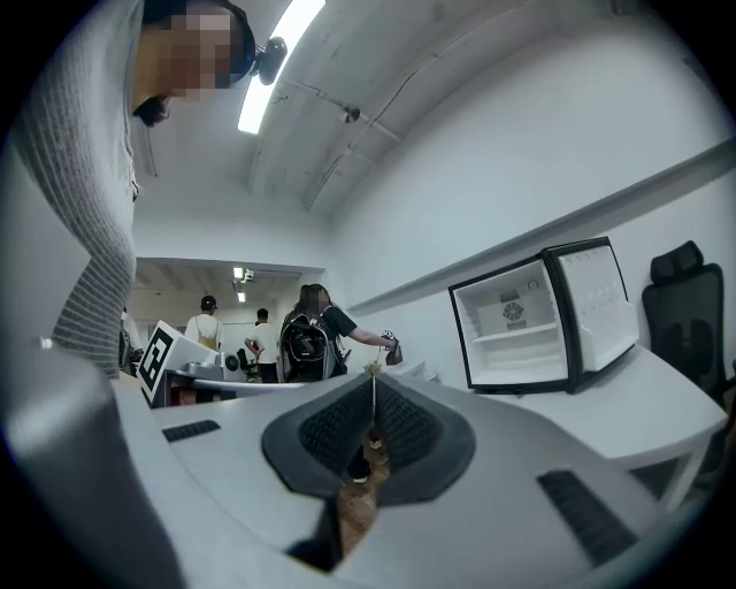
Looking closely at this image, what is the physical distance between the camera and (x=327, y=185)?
7.659 ft

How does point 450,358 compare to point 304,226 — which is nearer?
point 450,358

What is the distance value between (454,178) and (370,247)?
46.97 inches

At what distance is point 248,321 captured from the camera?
4.260 m

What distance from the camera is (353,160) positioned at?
197.6 cm

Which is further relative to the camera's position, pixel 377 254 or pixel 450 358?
pixel 377 254

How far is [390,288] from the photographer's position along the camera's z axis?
182.8 centimetres

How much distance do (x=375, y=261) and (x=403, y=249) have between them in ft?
1.424

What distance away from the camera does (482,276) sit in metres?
0.628

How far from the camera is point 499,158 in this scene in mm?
926

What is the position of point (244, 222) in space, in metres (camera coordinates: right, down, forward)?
(-1.774, -0.957, 2.030)

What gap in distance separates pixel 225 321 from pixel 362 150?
5050 mm

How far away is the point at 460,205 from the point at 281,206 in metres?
2.588

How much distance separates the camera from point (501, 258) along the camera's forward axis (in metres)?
1.079

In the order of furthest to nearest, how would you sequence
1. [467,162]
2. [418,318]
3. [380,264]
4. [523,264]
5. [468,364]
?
[380,264]
[418,318]
[467,162]
[468,364]
[523,264]

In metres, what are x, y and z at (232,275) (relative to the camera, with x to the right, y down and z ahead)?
(-3.817, -0.424, 4.059)

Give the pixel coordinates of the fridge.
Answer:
[541,316]

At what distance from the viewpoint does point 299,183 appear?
7.870 feet
